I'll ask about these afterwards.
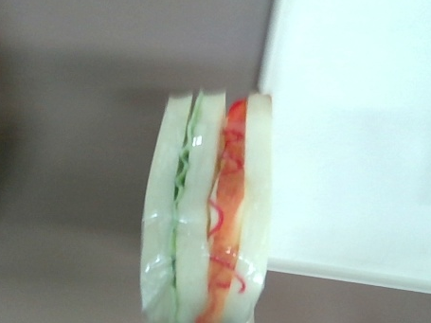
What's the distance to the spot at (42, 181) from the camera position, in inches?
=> 13.6 in
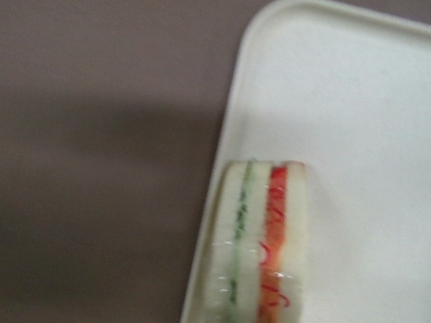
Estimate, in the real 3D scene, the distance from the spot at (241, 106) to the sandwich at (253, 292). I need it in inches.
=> 4.5 in
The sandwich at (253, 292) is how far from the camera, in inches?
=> 6.5 in
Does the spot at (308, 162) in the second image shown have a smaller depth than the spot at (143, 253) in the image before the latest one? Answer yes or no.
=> No
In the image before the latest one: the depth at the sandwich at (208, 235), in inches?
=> 5.0 in
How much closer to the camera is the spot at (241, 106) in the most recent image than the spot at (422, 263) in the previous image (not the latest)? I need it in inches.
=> 4.6 in
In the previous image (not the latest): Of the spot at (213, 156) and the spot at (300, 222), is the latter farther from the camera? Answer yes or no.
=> Yes
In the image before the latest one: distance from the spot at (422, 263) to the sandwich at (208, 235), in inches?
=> 12.4 in
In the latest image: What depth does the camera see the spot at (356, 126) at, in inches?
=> 8.8 in
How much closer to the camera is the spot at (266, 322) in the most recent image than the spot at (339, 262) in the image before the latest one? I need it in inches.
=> 7.5 in
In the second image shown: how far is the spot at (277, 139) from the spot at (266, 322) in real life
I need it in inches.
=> 4.4 in
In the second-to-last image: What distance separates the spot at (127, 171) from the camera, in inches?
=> 13.3 in
